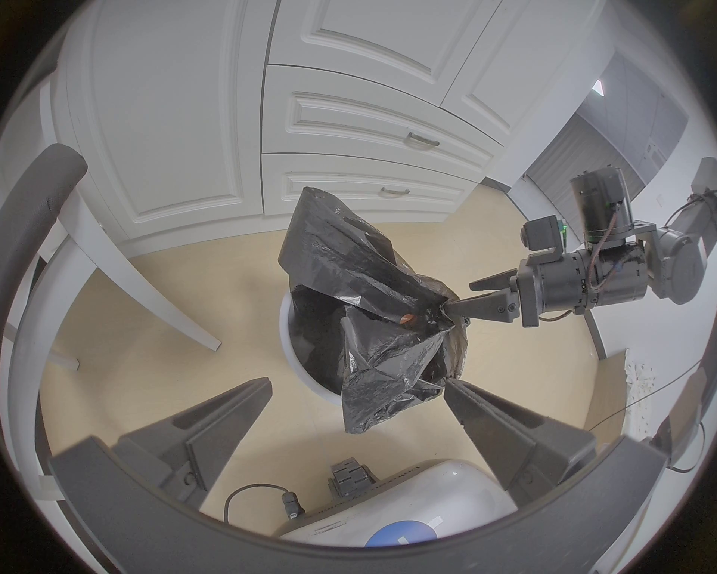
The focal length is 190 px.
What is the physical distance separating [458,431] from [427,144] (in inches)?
32.17

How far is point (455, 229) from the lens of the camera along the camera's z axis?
35.95 inches

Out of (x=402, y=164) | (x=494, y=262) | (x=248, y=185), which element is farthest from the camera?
(x=494, y=262)

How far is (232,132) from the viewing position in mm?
269

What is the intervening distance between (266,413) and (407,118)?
0.751 m

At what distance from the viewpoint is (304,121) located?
30.9 centimetres

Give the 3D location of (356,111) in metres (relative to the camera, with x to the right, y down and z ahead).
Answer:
(-0.002, -0.373, 0.321)

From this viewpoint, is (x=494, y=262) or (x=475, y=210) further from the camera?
(x=475, y=210)

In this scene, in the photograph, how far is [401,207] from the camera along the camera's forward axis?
67.7 cm

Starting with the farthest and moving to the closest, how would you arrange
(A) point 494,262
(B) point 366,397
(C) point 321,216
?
1. (A) point 494,262
2. (C) point 321,216
3. (B) point 366,397

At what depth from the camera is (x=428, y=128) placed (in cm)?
40.1

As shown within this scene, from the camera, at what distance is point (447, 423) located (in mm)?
439

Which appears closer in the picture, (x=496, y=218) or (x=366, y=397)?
(x=366, y=397)

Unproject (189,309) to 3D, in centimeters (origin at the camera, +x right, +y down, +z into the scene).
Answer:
(-41.9, 5.4, 38.7)

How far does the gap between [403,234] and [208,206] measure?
66.3 cm

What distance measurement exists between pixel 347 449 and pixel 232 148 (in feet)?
2.260

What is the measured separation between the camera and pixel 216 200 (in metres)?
0.386

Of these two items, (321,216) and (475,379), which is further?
(475,379)

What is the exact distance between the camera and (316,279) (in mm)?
151

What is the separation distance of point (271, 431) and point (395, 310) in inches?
15.25

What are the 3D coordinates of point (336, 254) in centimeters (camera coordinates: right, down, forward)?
(-1.6, -2.5, 14.7)

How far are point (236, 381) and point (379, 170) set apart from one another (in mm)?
643

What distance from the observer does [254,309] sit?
44.5cm
